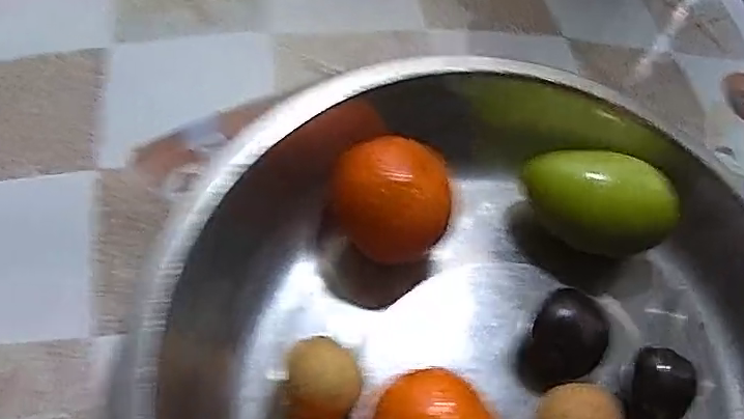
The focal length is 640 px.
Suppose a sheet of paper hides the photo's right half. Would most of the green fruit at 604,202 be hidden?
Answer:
yes
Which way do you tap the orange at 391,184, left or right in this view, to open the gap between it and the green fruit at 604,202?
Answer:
left
